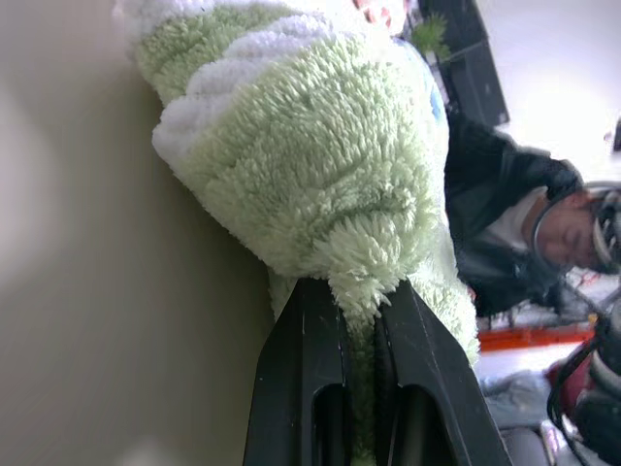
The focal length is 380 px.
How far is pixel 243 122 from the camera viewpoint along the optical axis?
0.072 meters

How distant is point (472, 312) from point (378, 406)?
5.3 cm

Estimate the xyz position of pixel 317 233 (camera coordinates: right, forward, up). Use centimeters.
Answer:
(0.1, 7.2, 0.0)

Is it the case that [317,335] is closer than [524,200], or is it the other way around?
[317,335]

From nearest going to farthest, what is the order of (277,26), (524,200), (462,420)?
(462,420) → (277,26) → (524,200)

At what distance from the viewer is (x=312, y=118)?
0.069 m

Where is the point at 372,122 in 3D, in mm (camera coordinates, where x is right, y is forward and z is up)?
(11, 70, 21)

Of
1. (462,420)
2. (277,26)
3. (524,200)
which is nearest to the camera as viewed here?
(462,420)

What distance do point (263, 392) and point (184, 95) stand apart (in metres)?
0.065

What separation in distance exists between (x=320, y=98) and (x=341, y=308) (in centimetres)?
3.9

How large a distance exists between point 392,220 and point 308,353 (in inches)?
1.15

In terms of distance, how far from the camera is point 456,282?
11.4 cm

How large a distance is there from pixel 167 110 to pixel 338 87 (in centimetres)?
3.9

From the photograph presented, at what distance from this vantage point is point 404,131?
73 millimetres

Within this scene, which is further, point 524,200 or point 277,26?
point 524,200

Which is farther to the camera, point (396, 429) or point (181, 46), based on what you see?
point (181, 46)

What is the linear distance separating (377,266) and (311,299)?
0.045ft

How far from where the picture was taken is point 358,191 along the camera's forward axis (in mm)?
71

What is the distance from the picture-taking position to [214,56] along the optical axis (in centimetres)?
8.8

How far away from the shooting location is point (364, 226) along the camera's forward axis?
71 millimetres

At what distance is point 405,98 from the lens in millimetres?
75

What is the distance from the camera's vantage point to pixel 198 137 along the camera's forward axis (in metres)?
0.076

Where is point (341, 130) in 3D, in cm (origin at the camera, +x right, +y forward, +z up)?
(0.6, 6.9, 1.9)
